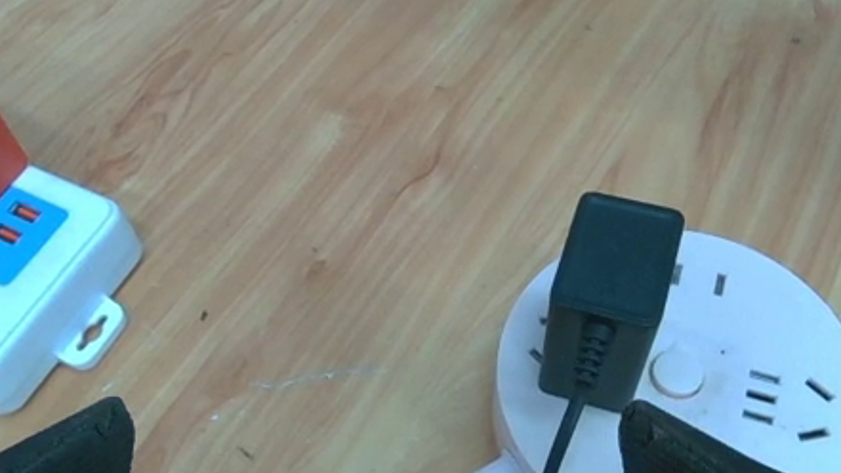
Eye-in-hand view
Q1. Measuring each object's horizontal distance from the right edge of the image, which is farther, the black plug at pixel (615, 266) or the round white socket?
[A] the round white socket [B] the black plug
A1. B

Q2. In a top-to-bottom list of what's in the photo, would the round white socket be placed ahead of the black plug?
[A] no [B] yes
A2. A

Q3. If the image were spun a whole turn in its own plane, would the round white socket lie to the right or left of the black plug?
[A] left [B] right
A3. B

